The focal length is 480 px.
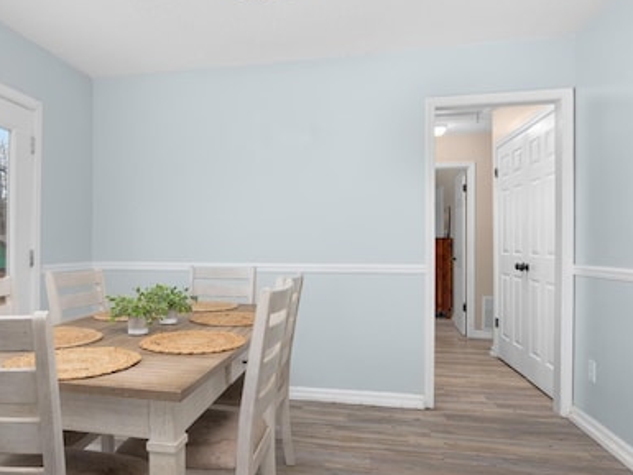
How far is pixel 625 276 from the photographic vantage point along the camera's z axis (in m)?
2.63

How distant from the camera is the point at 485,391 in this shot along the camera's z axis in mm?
3670

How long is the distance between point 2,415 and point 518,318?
3974 mm

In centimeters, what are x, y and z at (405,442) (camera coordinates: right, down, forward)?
(46, 112, 267)

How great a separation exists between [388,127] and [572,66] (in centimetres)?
114

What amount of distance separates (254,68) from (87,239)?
179cm

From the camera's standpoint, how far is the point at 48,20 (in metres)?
2.63

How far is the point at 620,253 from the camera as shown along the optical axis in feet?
8.85

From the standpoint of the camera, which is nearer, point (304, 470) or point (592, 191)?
point (304, 470)

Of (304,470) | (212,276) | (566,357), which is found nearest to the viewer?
(304,470)

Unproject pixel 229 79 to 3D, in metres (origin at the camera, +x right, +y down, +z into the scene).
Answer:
(-0.65, -1.15, 3.48)

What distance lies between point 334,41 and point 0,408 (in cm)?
279

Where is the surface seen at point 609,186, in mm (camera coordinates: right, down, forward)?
(1523, -265, 2822)

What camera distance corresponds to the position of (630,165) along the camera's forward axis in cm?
263

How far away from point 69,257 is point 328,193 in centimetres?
192

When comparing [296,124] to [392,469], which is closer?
[392,469]

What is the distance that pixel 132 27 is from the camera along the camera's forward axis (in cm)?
279

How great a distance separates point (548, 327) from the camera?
3671 millimetres

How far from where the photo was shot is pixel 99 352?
4.49ft

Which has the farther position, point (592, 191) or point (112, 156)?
point (112, 156)

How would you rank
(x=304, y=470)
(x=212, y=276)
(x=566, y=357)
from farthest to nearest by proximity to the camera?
(x=566, y=357) > (x=212, y=276) > (x=304, y=470)

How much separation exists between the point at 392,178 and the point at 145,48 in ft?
6.11

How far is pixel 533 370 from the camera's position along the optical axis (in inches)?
154
